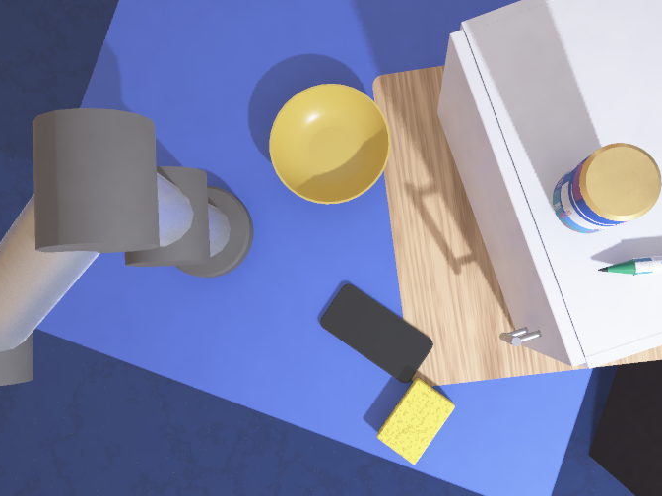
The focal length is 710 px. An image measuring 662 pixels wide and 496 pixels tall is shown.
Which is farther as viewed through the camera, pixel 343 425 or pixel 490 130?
pixel 343 425

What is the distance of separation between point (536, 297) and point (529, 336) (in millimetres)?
69

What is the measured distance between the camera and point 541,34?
722 millimetres

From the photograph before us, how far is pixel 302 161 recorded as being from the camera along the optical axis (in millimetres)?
1061

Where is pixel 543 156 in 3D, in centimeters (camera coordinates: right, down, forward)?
(21.3, -9.1, 71.4)

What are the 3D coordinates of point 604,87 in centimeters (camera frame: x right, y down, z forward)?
(27.4, -16.1, 71.2)

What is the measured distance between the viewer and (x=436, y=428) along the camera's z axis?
0.984 meters

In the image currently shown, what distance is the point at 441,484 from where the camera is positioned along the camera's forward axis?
1.931 metres

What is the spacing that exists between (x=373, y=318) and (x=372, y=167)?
21.8cm

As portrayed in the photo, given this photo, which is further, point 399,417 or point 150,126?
point 399,417

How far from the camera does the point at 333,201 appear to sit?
1.010 metres

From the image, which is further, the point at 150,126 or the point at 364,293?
the point at 364,293

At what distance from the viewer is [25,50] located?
7.041 ft

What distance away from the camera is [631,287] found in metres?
0.696

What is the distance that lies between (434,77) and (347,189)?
0.699 feet

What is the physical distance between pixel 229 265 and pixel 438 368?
0.337 metres

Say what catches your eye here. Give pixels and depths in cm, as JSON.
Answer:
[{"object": "sponge", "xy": [416, 420], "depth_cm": 98.8}, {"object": "phone", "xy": [376, 333], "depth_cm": 102.9}, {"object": "can", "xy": [608, 189], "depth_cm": 58.6}]

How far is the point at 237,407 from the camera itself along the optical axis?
200.5cm
